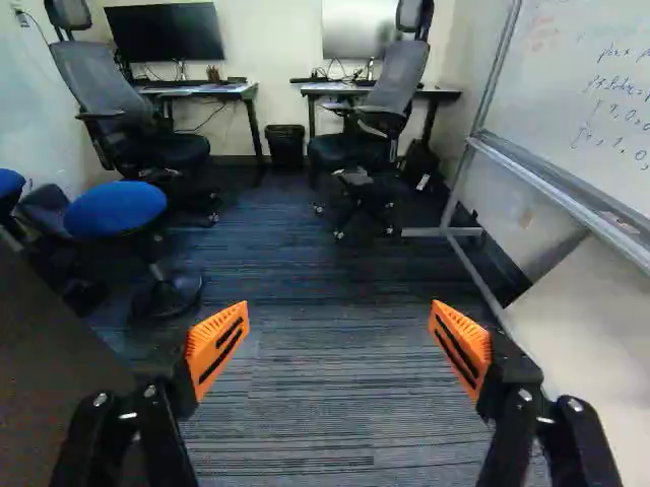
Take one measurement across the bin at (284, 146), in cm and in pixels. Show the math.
Actual span ≈ 41.3 cm
Endpoints: (284, 125), (284, 170)
Apparent span = 170 - 125 = 45 px
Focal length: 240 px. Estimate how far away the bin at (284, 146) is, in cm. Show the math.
Distance from the camera = focal length * actual span / apparent span = 240 * 41.3 / 45 = 220.3 cm
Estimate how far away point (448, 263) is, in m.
1.457
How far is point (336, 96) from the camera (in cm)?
208.1
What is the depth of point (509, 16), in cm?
90.6
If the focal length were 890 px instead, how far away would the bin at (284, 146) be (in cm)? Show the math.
Distance from the camera = focal length * actual span / apparent span = 890 * 41.3 / 45 = 816.8 cm
